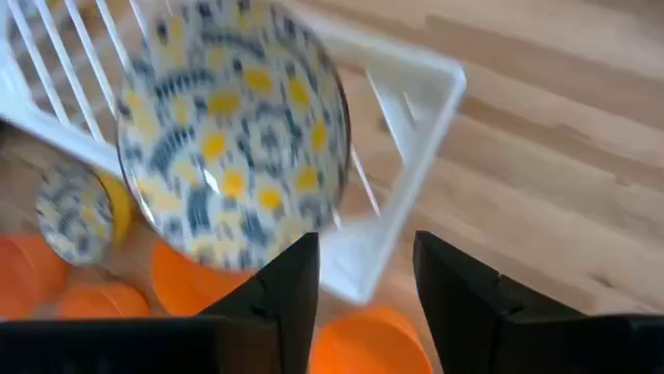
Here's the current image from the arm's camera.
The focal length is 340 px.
Determine whether the orange bowl @ (367,343) is within 50 centimeters of the end-effector fingertips. (yes/no) -> Yes
Left or right of the claw is the cream blue-and-yellow patterned mini bowl @ (233,134)? -> Hmm, left.
gripper pushed 16 centimeters where it points... still short of the cream blue-and-yellow patterned mini bowl @ (233,134)? (yes/no) -> No
